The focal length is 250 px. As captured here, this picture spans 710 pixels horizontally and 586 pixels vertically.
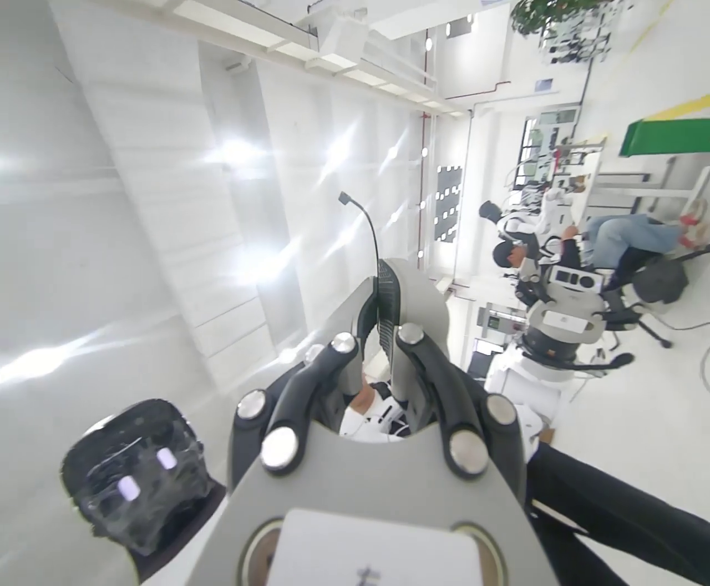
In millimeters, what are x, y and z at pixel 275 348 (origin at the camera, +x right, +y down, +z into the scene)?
(-2089, 1542, 5132)

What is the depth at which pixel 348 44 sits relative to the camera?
408.8 cm

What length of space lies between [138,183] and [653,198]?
592.3 centimetres

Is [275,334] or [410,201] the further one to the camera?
[410,201]

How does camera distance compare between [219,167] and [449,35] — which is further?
[449,35]

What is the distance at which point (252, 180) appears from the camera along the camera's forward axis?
439.8 cm

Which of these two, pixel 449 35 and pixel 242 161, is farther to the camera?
pixel 449 35

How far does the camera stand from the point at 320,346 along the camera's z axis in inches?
3.51

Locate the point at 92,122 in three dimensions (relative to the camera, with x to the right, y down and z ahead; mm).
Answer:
(-3692, -1973, 3199)

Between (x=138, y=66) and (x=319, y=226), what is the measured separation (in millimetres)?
3263

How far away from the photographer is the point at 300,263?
4.989m

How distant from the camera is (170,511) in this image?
0.399m

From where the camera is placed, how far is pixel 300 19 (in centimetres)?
396.7

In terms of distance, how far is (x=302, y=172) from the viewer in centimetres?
473.9

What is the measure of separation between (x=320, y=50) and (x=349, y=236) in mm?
3302

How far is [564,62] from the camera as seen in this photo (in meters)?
4.822

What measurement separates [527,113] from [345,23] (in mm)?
4159
